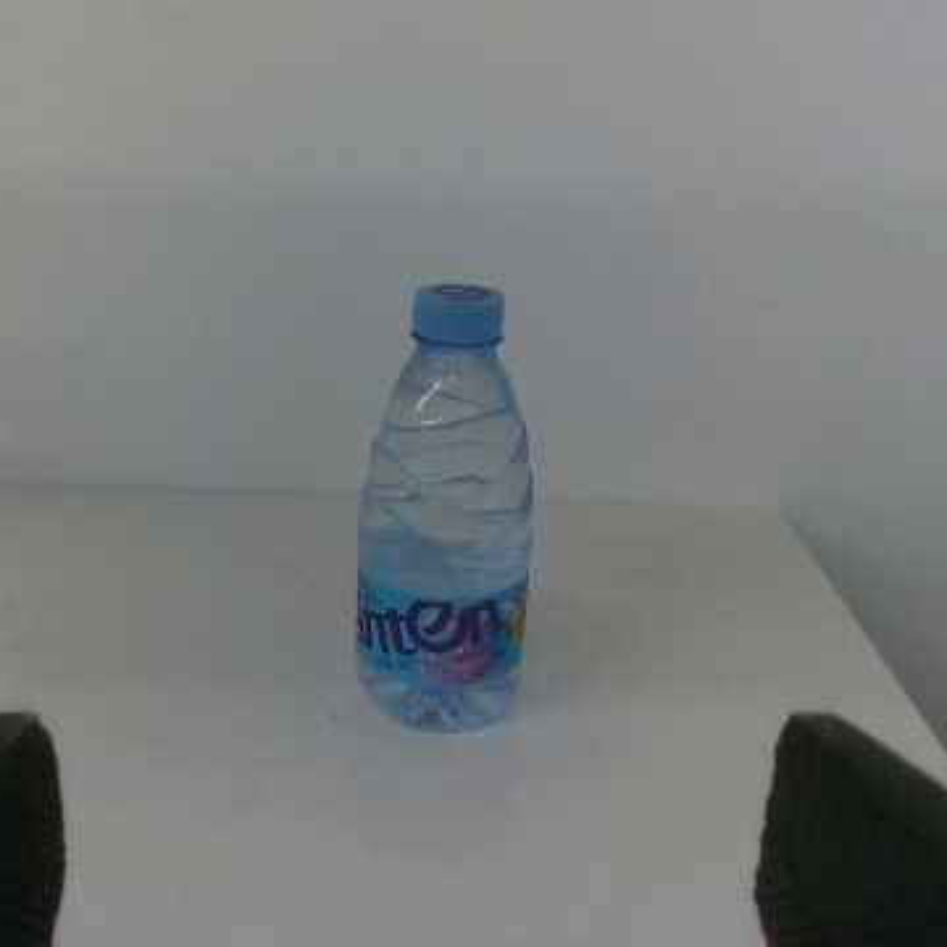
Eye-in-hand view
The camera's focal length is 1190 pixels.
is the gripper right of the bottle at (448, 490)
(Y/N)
N
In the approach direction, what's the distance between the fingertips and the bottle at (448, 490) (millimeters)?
Close to 299 mm.
